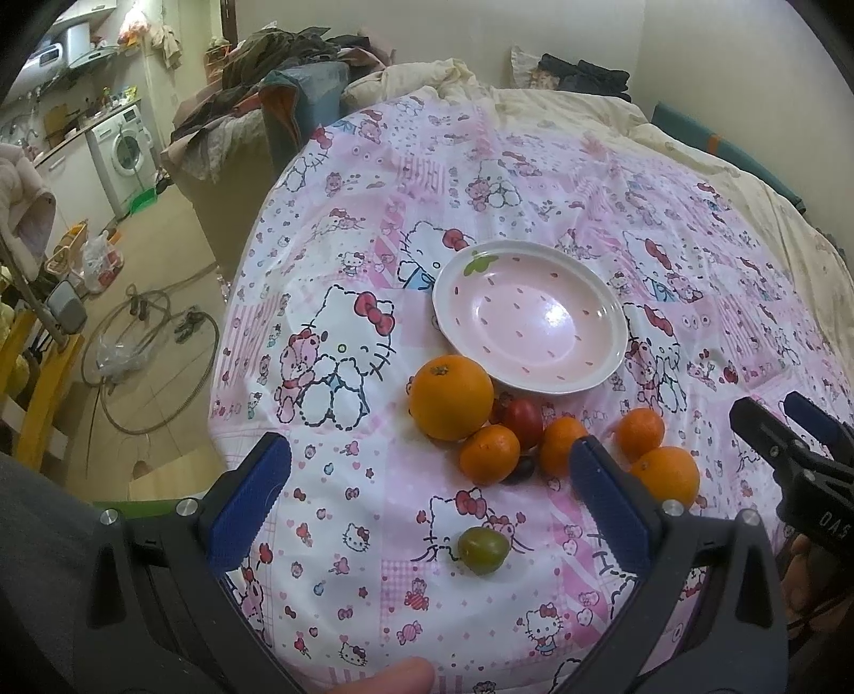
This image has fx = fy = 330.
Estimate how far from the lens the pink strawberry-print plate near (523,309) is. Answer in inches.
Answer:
13.1in
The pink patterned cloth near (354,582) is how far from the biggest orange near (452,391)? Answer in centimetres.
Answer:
14.2cm
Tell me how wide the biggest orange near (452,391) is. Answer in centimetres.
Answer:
5.8cm
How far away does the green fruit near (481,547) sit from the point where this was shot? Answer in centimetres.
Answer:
16.7cm
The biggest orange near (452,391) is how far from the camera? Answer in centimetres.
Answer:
21.6cm
